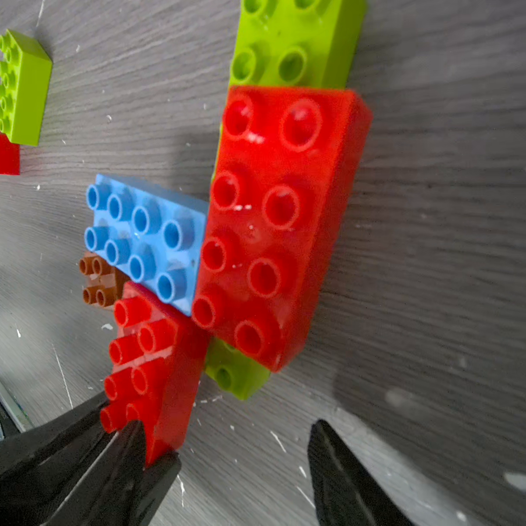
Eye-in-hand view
[request] Which is closer to the fingertips of the gripper in this image, the blue brick @ (x=146, y=231) or the bottom lime brick @ (x=245, y=382)?
[reply] bottom lime brick
[request] If the lime green brick @ (x=23, y=70) were picked up and set down at the blue brick @ (x=146, y=231), which way would it have moved across the image: left or right?
[reply] right
[request] Hey, if I nudge the gripper 4 inches forward, are the fingertips going to end up short of the lime green brick @ (x=23, y=70)?
[reply] yes
[request] In the photo, which way is away from the lime green brick @ (x=23, y=70) for the gripper, vertically speaking?
[reply] down
